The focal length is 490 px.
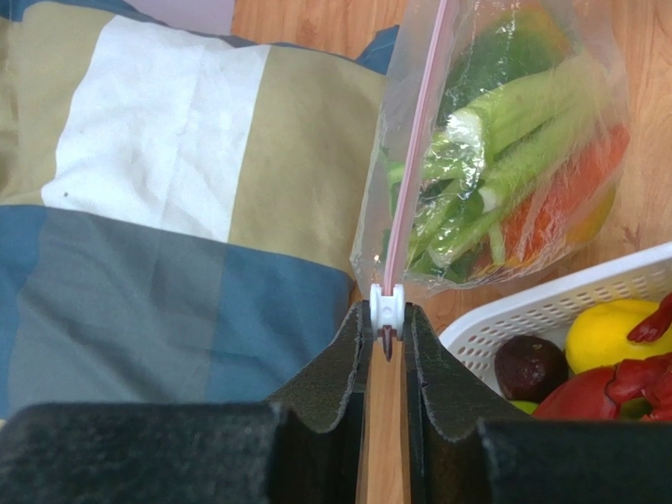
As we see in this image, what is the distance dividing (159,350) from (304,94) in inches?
9.40

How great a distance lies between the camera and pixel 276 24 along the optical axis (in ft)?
2.072

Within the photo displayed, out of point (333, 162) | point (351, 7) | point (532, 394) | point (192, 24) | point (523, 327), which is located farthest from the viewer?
point (192, 24)

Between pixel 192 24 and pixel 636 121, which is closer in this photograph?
pixel 636 121

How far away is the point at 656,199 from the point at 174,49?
0.407 metres

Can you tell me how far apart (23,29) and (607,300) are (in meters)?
0.535

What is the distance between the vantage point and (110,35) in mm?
430

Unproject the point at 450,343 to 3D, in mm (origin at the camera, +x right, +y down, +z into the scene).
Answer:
(80, 64, 331)

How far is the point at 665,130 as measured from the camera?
34.3 cm

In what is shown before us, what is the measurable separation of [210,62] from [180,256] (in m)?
0.168

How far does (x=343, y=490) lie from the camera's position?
0.053m

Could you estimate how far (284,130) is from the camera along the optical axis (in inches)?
16.30

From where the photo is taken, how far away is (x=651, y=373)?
0.742 ft

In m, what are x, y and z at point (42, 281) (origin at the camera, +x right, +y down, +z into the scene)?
(-0.212, 0.022, 0.376)

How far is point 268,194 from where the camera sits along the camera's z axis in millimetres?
406

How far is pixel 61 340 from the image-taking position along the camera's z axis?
1.186 ft

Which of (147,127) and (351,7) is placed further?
(351,7)

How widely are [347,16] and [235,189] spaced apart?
0.290m

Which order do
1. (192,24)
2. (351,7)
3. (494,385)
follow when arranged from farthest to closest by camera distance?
(192,24)
(351,7)
(494,385)

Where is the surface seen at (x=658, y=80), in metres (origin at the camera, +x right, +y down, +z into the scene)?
(0.254, -0.136, 0.353)

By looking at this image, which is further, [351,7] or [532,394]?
[351,7]

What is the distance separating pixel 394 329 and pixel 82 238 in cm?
32.0

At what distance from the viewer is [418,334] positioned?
0.371ft
